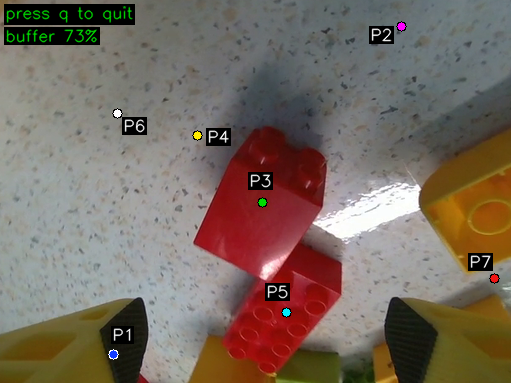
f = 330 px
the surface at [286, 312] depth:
14.1 cm
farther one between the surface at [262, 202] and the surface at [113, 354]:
the surface at [262, 202]
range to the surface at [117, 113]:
13.6 cm
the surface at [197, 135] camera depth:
13.2 cm
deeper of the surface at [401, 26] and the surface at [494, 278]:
the surface at [494, 278]
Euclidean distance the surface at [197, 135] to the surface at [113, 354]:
8.4 cm
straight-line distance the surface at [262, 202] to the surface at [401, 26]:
6.9 cm
